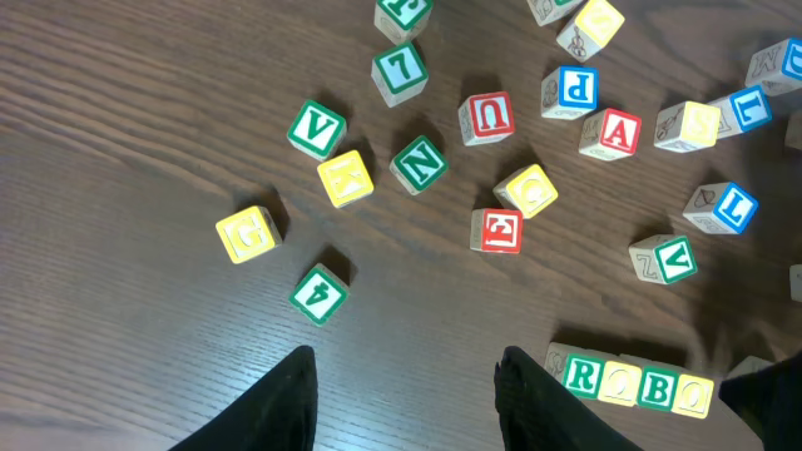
* **TCP approach offset of the pale yellow-faced cube at (524,192):** 0.201 m
* **the yellow cube at (343,173) forward offset from the gripper tips along the tool axis:** 0.192 m
* **the pale yellow-faced cube at (524,192) offset left or right of the gripper:** right: 0.086 m
* **sideways move to the yellow cube at (343,173):** left: 0.040 m
